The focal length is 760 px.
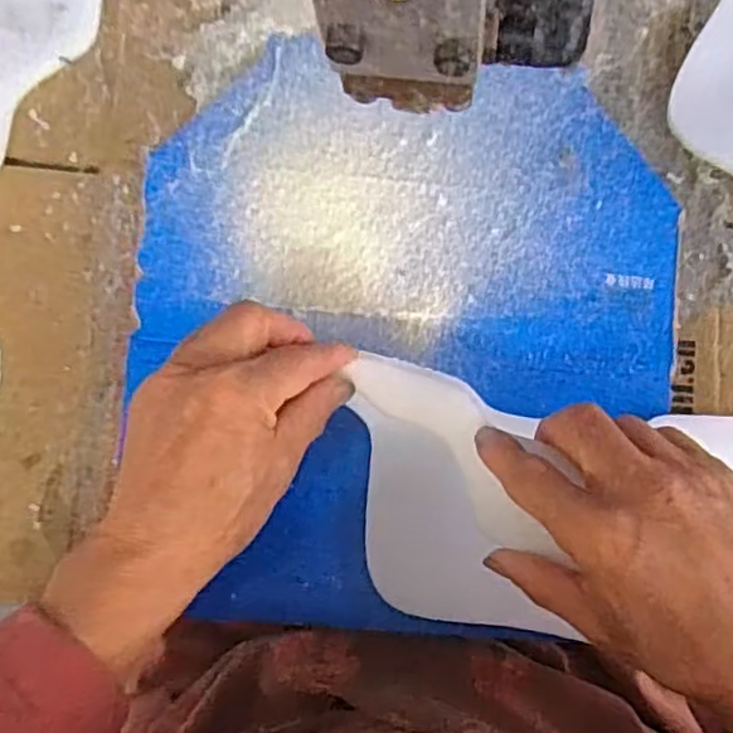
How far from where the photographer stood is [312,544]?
1.400 ft

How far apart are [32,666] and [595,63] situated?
41.8 centimetres

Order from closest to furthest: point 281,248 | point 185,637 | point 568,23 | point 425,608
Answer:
point 568,23
point 425,608
point 281,248
point 185,637

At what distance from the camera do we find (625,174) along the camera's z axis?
43.3cm

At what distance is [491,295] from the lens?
431 mm

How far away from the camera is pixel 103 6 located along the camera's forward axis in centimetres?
47.6

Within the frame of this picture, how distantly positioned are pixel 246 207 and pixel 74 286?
0.103m

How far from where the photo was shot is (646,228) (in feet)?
1.400

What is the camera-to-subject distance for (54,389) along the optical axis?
0.443 metres

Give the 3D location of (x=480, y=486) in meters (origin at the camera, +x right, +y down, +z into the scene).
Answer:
(0.054, 0.057, 0.348)

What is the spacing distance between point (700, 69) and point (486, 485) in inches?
11.20

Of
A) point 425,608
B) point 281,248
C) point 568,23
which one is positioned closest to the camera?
point 568,23

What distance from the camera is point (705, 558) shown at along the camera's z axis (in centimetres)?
26.5

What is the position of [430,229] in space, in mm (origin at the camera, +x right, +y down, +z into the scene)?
(38, -74, 438)

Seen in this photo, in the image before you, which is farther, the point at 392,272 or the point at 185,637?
the point at 185,637

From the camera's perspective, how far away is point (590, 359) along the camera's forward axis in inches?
16.57

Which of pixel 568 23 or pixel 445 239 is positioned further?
pixel 445 239

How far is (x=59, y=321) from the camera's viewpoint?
448 mm

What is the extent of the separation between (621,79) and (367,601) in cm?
33.5

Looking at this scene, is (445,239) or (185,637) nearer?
(445,239)

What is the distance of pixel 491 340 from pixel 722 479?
0.166m

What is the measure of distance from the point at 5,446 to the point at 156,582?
6.95 inches

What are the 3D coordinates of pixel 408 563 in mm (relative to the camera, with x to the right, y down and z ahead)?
(24, 108, 406)
